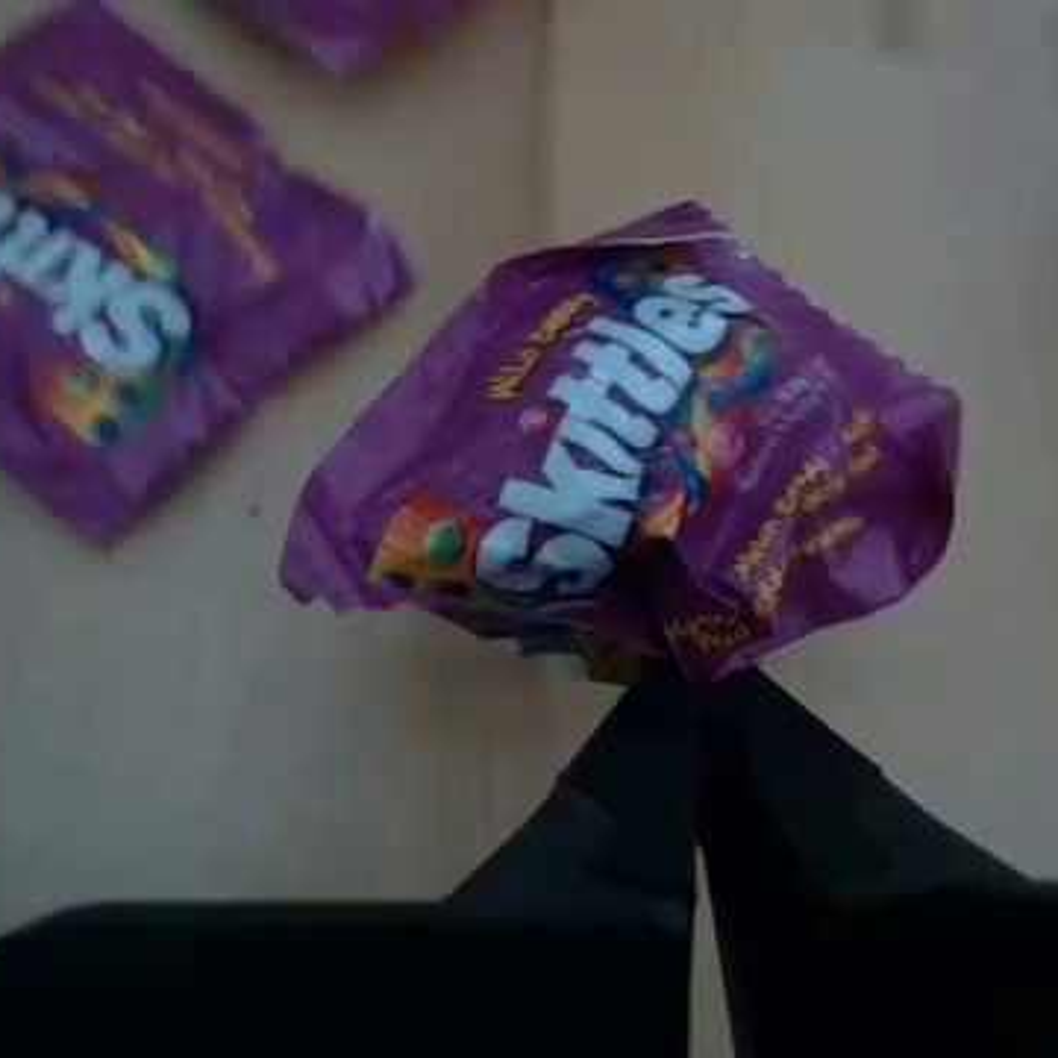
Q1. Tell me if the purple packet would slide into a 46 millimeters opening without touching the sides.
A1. No

